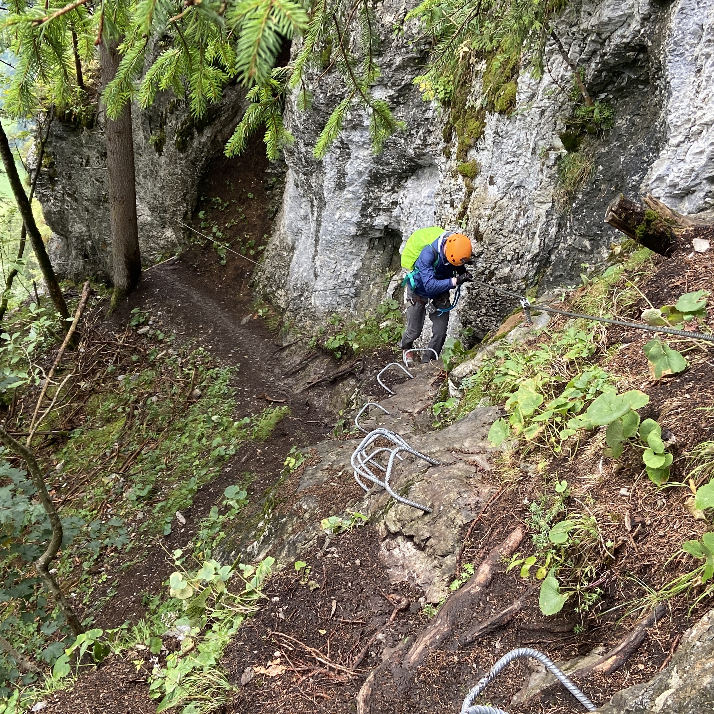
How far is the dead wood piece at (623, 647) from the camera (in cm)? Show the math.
Endpoints: (573, 677), (666, 605)
Actual size: about 44.8 cm
Size in pixels = sqrt((666 - 573)^2 + (677 - 605)^2) = 118 px
Focal length: about 550 px
Depth = focal length * actual size / size in pixels = 550 * 44.8 / 118 = 208.8 cm
